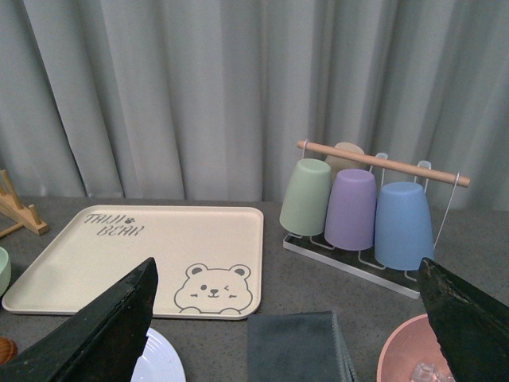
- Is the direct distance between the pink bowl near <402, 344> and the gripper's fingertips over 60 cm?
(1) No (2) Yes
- (1)
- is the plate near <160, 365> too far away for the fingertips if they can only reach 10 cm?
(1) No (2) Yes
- (2)
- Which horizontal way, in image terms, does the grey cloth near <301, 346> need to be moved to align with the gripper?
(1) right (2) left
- (2)
